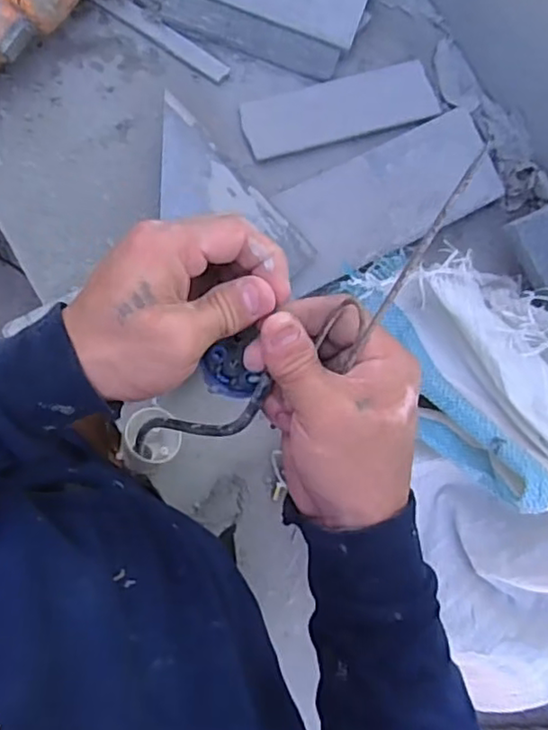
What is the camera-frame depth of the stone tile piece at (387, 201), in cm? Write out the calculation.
Edge pixels: (293, 273), (497, 173)
True size parallel to the image plane: about 21.2 cm
Apparent size = sqrt((497 - 293)^2 + (273 - 173)^2) = 227 px
Focal length: about 630 px
Distance from the camera = focal length * true size / apparent size = 630 * 21.2 / 227 = 58.8 cm
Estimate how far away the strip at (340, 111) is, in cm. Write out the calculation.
Edge pixels: (244, 135), (433, 87)
True size parallel to the image plane: about 18.2 cm
Apparent size = sqrt((433 - 244)^2 + (135 - 87)^2) = 195 px
Distance from the camera = focal length * true size / apparent size = 630 * 18.2 / 195 = 58.8 cm
